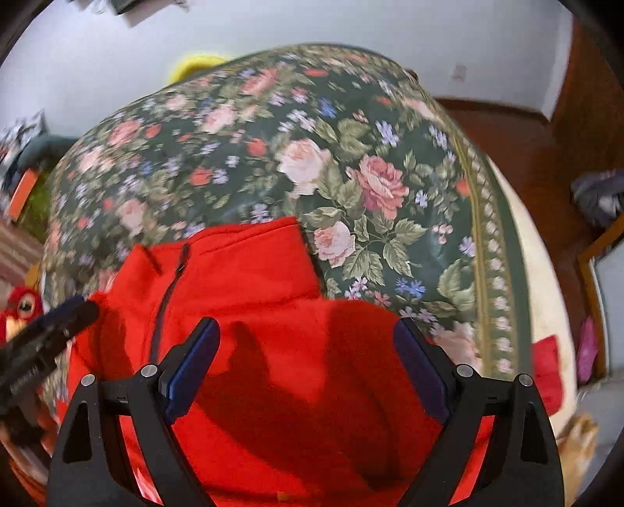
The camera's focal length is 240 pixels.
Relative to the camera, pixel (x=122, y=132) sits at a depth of 278 mm.
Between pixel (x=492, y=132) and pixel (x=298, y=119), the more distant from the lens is pixel (x=492, y=132).
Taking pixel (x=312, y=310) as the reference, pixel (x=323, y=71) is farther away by 89 mm.
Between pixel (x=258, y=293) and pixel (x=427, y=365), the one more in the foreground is pixel (x=427, y=365).
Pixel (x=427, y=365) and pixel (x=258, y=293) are 104 mm apart.
